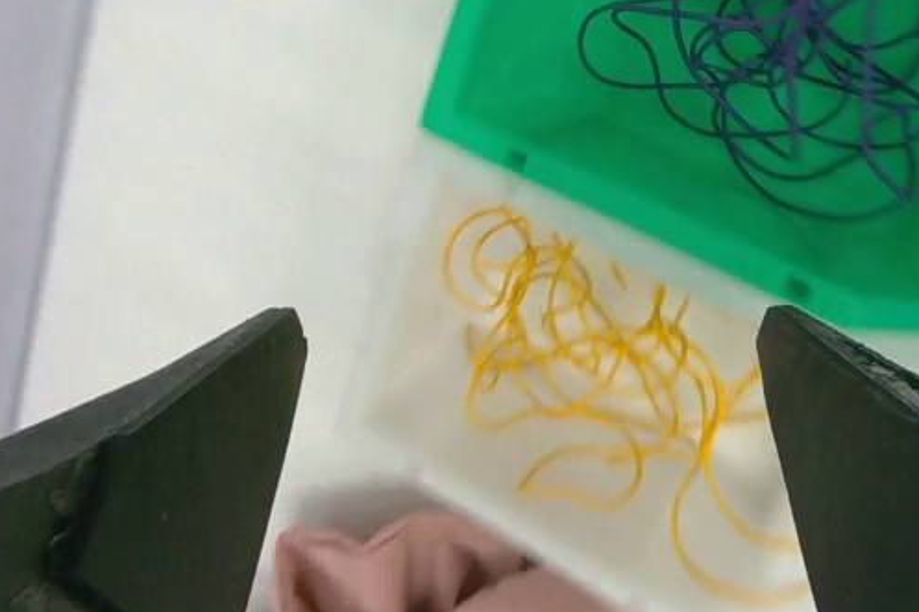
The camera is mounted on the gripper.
Choose left or right: which side of the hand is the pink cloth @ x=426, y=594 on in the photo?
A. left
B. right
Answer: A. left
Would the gripper fingertips be able to reach the translucent white bin @ x=611, y=550 by moving at most 0.1 m in a straight line?
A. Yes
B. No
Answer: B. No
